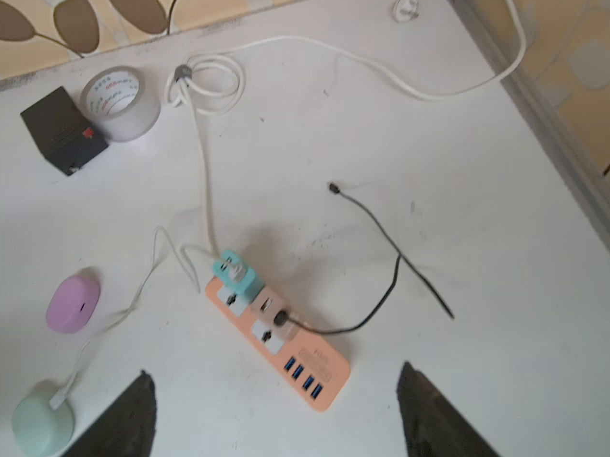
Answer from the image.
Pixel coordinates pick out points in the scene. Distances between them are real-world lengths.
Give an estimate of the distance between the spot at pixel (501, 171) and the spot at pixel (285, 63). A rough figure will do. 0.33 m
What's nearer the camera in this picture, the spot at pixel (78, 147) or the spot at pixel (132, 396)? the spot at pixel (132, 396)
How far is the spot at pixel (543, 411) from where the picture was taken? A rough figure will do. 0.32 m
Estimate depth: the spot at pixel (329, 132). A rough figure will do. 0.44 m
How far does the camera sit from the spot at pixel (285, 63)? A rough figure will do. 0.50 m
